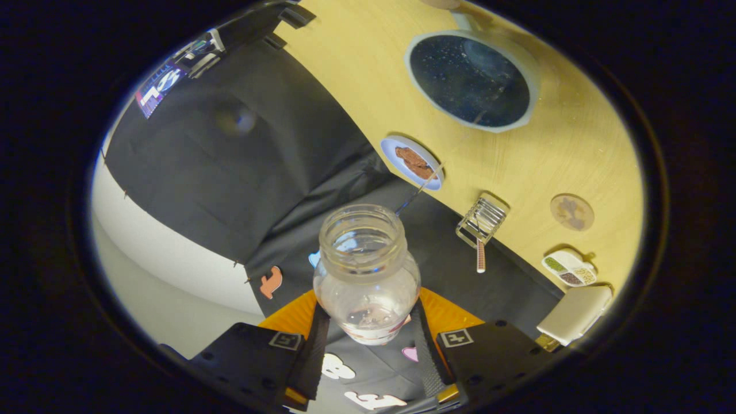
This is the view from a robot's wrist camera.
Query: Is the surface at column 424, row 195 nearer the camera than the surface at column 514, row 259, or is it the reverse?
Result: the surface at column 514, row 259
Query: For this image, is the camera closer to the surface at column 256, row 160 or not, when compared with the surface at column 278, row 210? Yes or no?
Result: yes
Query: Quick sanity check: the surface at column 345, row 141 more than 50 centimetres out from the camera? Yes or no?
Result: yes
